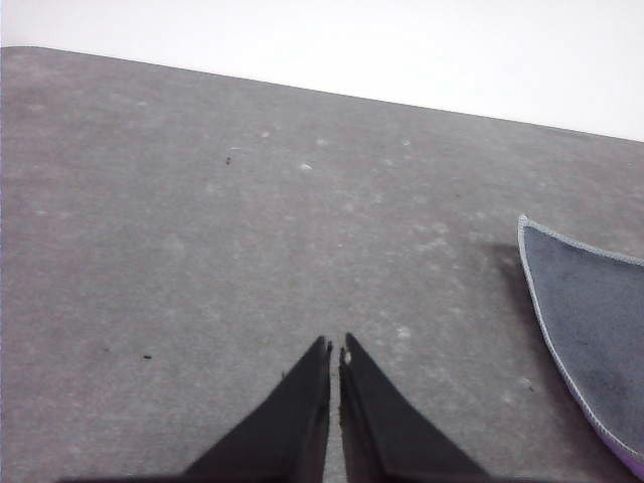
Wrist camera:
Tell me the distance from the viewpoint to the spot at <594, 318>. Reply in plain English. The spot at <594, 318> appears at a camera distance of 13.5 inches.
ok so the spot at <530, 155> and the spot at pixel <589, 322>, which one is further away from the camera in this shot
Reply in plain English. When the spot at <530, 155> and the spot at pixel <589, 322> are compared by camera distance, the farther is the spot at <530, 155>.
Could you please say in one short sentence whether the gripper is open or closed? The gripper is almost fully closed, with only a narrow gap between its fingertips.
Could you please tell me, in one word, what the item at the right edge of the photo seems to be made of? Fabric
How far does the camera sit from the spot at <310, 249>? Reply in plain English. Relative to the camera, the spot at <310, 249> sits at a depth of 14.0 inches.
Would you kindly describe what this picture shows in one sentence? A dark two-fingered gripper is over a mostly empty, speckled grey surface, with a blue-grey item with a pale stitched-looking edge partly in view on the right.
